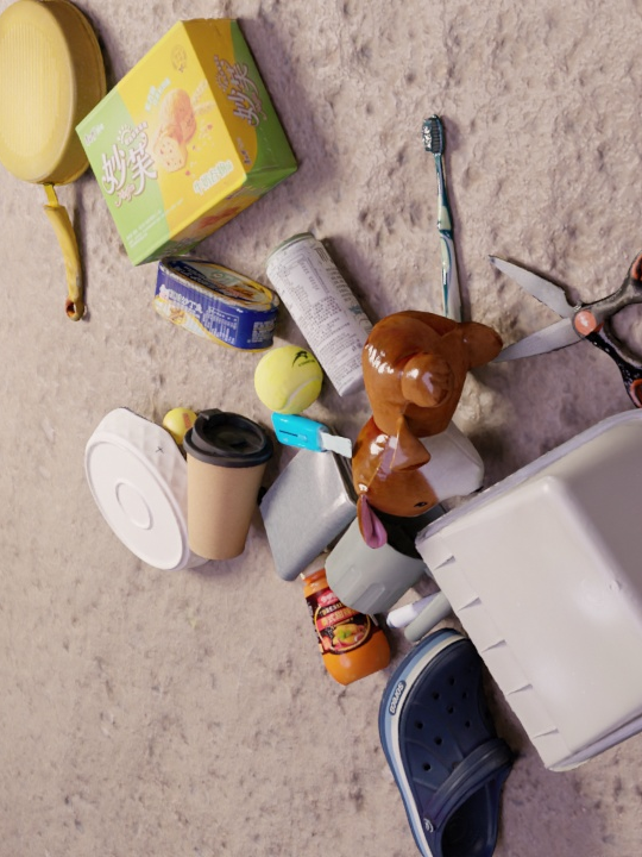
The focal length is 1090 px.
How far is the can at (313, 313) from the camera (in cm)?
98.8
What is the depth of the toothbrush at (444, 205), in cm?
90.2
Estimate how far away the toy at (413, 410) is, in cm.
89.9
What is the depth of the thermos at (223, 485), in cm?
113.1
